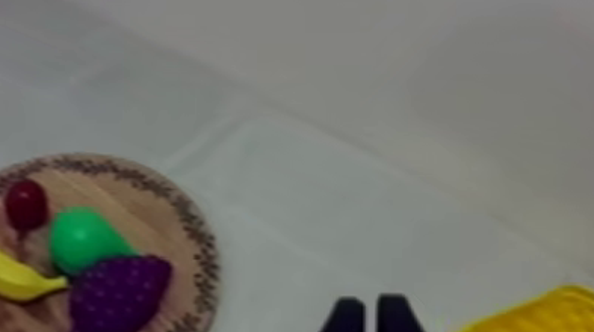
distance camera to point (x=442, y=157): 68.7 centimeters
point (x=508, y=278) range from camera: 60.9 centimeters
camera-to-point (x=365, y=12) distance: 65.9 centimeters
